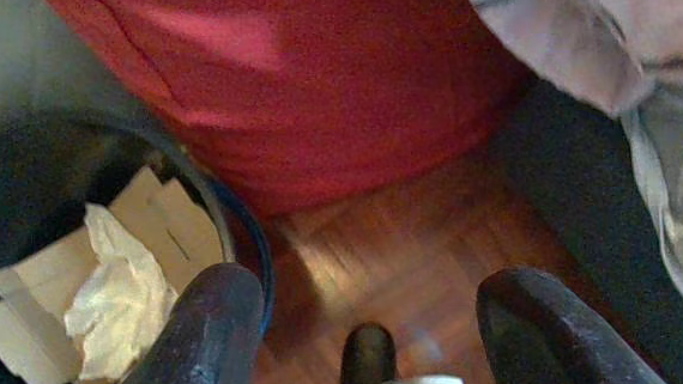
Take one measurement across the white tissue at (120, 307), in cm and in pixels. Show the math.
Actual span ≈ 15.1 cm
Edge pixels: (106, 377), (134, 238)
Span in the image = √((134 - 106)² + (377 - 238)²) = 142 px
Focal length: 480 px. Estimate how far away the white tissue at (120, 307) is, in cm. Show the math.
Depth = focal length × actual span / span in the image = 480 × 15.1 / 142 = 51.0 cm
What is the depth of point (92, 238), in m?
0.516
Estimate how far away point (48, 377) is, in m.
0.471
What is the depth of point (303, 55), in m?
0.345
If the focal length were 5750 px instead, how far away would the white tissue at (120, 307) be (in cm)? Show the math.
Depth = focal length × actual span / span in the image = 5750 × 15.1 / 142 = 611.4 cm
